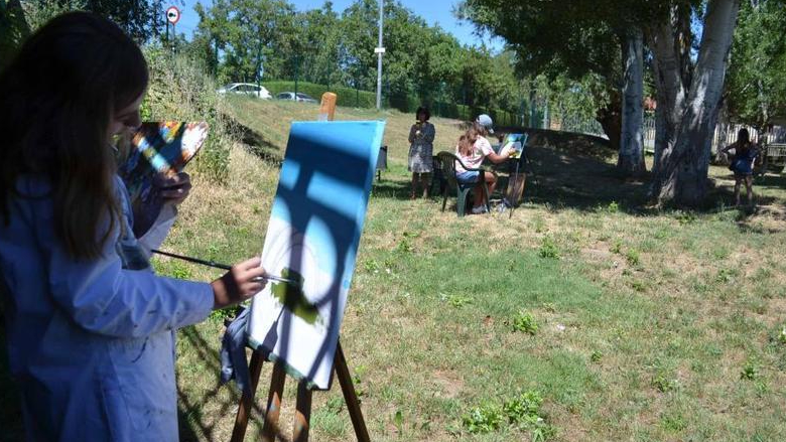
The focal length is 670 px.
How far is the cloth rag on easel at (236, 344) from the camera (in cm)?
241.6
